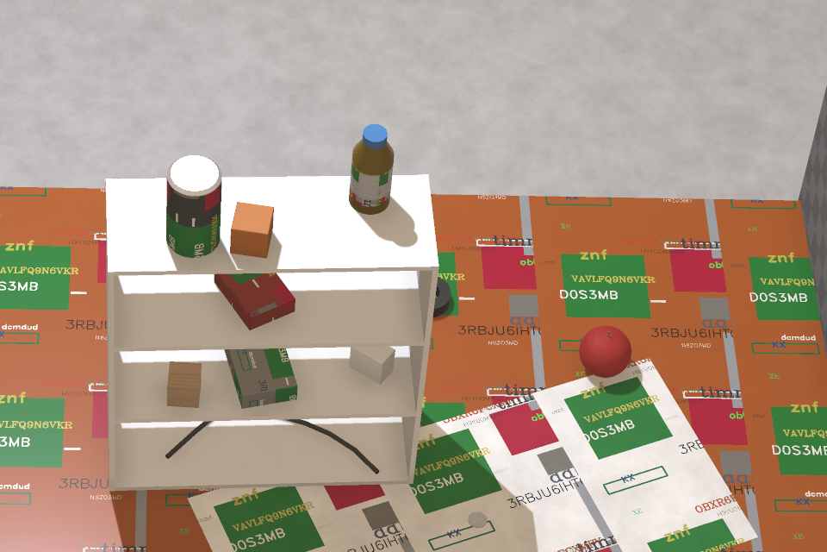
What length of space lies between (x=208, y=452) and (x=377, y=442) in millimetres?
229

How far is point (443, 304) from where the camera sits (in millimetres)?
4268

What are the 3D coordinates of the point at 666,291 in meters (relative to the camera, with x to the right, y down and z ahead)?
(0.360, 0.021, 4.338)

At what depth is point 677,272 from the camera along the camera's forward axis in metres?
4.362

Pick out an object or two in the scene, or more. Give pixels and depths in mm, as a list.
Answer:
- coin (477, 519): 4051 mm
- box (262, 376): 3950 mm

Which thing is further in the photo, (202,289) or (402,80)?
(402,80)

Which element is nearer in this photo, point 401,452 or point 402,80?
point 401,452

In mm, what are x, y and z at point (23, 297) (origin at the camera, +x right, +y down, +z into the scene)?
(-544, 29, 4247)

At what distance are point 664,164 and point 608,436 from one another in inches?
56.58

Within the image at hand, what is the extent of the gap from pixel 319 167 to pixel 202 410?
155.7 centimetres

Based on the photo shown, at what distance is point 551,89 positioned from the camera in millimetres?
5623

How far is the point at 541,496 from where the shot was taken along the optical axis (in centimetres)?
408.6

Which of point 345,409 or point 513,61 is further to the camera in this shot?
point 513,61

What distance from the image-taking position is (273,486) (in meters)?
4.064

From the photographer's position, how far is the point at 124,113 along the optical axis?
550.6cm

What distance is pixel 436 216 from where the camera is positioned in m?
4.400

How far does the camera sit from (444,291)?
14.051 ft

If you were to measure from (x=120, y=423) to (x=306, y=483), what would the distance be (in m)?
0.284
